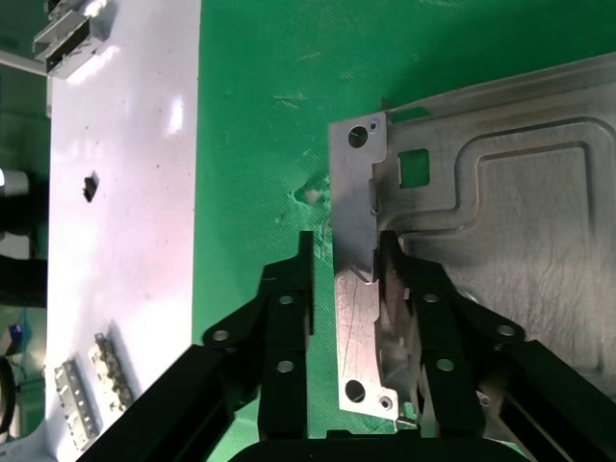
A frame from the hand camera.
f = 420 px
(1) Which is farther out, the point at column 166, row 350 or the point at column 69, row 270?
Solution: That would be the point at column 69, row 270.
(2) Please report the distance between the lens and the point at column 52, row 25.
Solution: That's 554mm.
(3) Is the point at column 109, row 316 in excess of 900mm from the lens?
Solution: no
